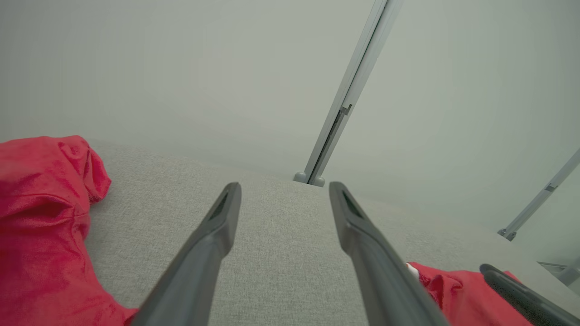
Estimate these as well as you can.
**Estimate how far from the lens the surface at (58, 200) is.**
5.7 inches

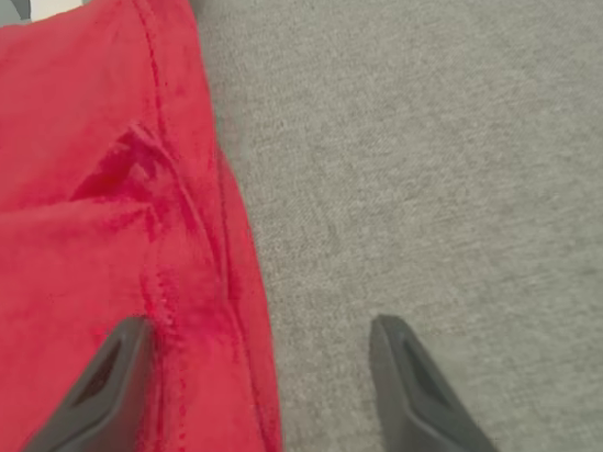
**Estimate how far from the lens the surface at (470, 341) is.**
3.9 inches

